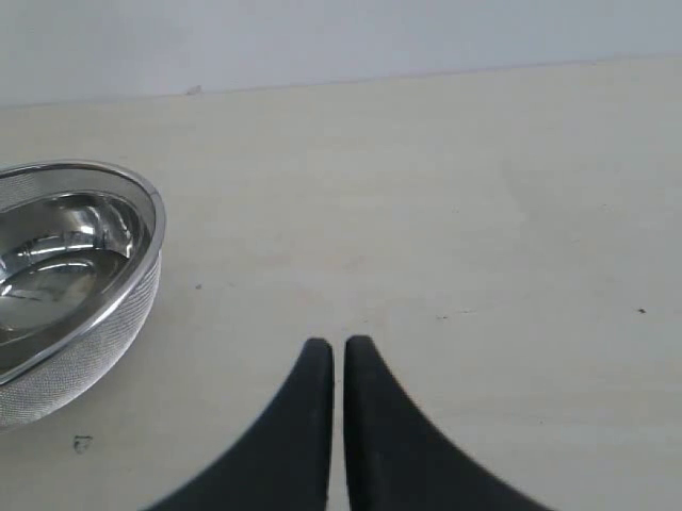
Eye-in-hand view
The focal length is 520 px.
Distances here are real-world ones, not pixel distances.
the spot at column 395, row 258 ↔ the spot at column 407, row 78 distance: 0.343 metres
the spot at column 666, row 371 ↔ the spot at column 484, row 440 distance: 0.113 metres
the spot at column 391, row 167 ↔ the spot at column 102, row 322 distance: 0.300 metres
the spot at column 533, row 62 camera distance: 0.642 metres
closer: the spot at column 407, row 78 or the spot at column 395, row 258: the spot at column 395, row 258
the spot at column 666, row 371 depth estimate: 0.294 metres
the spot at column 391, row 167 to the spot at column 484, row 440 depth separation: 0.220 metres
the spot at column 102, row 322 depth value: 0.267 metres
